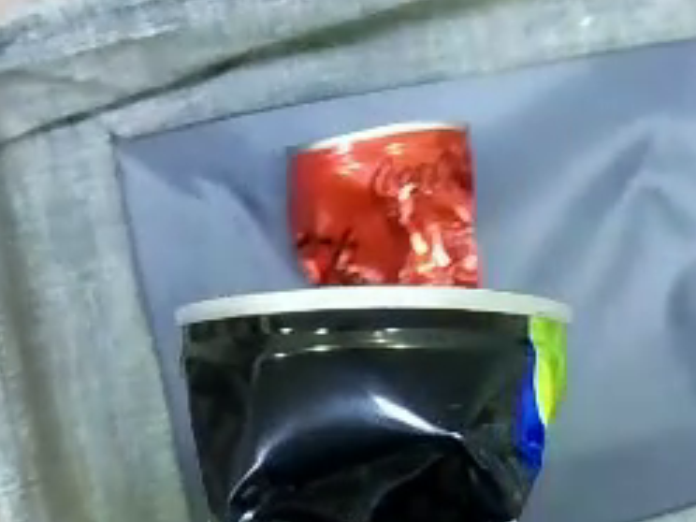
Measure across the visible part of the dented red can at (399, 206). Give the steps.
Actual size ~ 5.2 cm
Edge pixels: (287, 206), (475, 206)
Size in pixels = 475 - 287 = 188 px
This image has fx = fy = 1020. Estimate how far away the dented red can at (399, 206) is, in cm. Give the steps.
Distance from the camera = focal length * actual size / size in pixels = 1020 * 5.2 / 188 = 28.2 cm
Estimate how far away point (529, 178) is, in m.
0.303
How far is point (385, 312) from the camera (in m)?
0.110
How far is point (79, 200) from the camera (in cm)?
28.6
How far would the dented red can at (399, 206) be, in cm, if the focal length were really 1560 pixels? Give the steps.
Distance from the camera = focal length * actual size / size in pixels = 1560 * 5.2 / 188 = 43.1 cm
